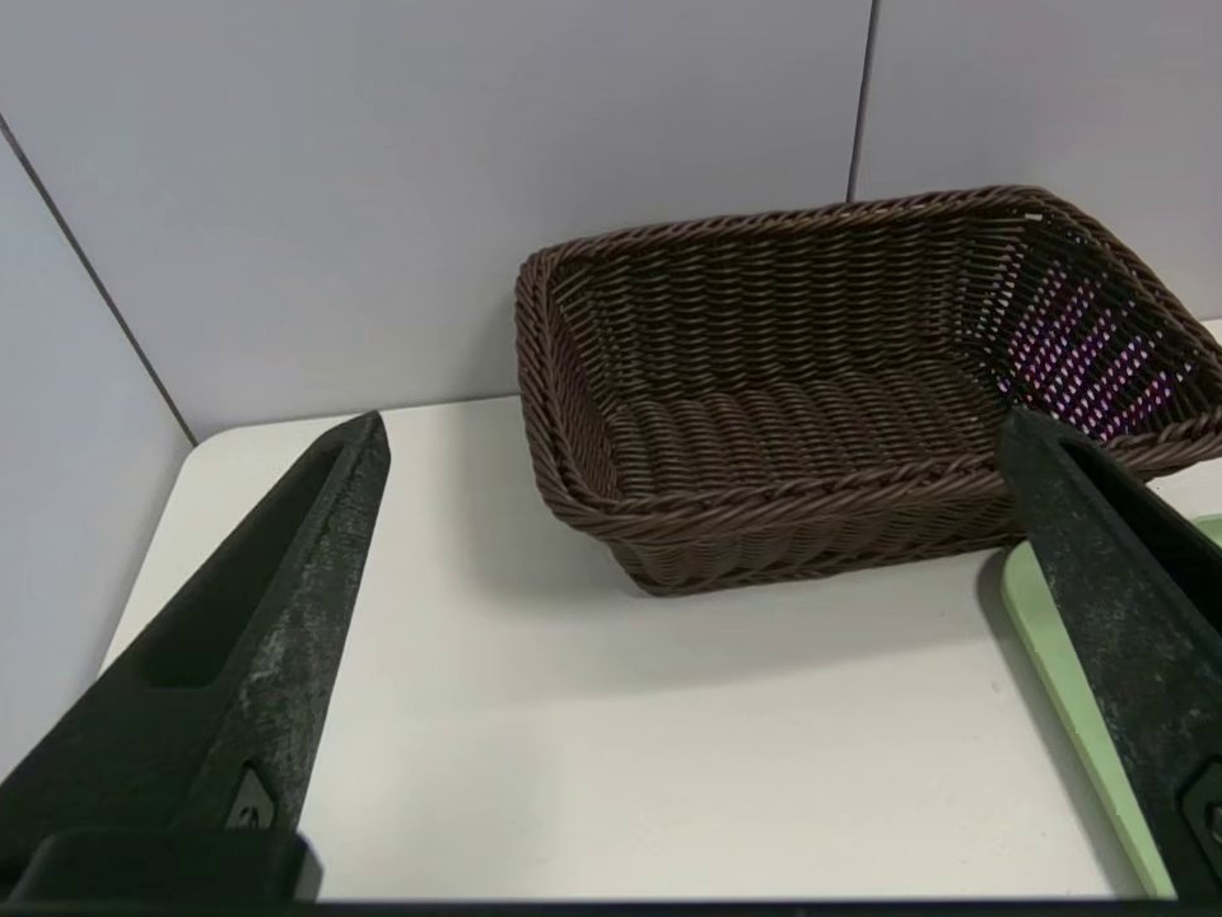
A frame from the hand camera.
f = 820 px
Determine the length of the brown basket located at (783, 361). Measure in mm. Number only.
296
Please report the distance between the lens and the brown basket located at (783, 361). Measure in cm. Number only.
47.8
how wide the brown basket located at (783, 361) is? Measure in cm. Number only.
18.8
